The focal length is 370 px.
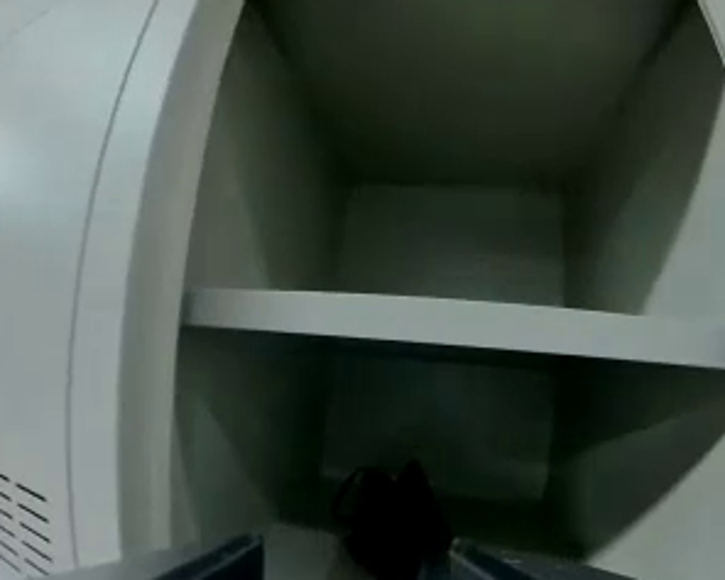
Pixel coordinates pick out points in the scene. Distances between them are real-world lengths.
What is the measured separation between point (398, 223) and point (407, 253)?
0.149ft

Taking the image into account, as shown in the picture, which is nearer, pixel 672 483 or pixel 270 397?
pixel 672 483

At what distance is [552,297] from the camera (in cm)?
46.5

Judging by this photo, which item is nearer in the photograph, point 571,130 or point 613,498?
point 613,498

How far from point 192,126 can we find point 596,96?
0.329 m

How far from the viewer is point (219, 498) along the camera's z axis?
233 mm

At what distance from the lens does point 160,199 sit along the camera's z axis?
0.144m

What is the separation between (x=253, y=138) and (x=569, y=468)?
17.93 inches

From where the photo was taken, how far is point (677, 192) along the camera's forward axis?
0.723 feet

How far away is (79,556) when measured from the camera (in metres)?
0.115

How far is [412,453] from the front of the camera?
46.7 centimetres

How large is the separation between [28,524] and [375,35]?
37.7cm

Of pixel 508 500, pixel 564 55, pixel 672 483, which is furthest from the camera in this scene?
pixel 508 500

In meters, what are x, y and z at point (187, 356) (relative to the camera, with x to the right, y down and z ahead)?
(-0.104, 0.037, 0.205)

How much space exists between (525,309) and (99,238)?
0.598 ft

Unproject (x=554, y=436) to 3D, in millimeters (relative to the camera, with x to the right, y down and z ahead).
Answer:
(253, 185, 426)

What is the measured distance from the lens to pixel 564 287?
1.506 ft

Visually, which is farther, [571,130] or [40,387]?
[571,130]

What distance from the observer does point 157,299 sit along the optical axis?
0.142m

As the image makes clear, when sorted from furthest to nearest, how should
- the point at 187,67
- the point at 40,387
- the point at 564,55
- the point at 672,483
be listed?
the point at 564,55 → the point at 672,483 → the point at 187,67 → the point at 40,387

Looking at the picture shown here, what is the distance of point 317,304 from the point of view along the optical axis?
0.549 ft

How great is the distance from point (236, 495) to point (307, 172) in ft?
1.021

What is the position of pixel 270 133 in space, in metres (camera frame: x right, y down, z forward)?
(-0.073, -0.127, 0.289)
